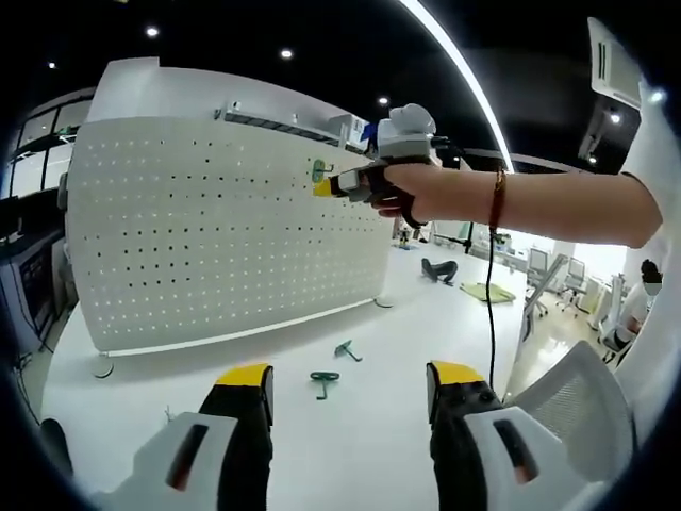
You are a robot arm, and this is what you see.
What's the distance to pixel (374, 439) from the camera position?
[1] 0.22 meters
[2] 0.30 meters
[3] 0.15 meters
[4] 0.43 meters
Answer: [1]
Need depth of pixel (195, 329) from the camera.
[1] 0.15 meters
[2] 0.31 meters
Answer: [2]
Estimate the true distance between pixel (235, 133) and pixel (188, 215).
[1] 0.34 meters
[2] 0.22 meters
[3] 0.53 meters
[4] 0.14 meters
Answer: [4]
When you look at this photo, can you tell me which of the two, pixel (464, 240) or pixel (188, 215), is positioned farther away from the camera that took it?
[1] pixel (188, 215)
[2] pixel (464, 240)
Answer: [2]
